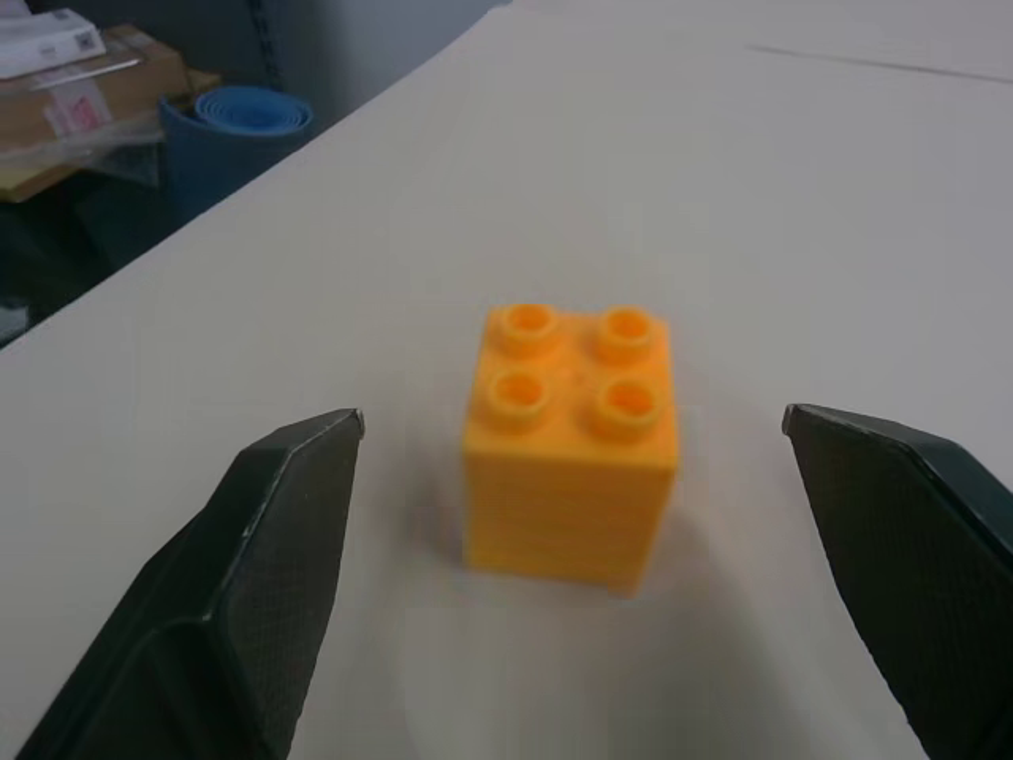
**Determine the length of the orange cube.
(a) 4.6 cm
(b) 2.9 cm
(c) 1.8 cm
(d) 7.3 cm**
(a)

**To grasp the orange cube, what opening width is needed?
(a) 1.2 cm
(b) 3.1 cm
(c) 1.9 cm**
(b)

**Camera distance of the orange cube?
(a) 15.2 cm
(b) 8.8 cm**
(b)

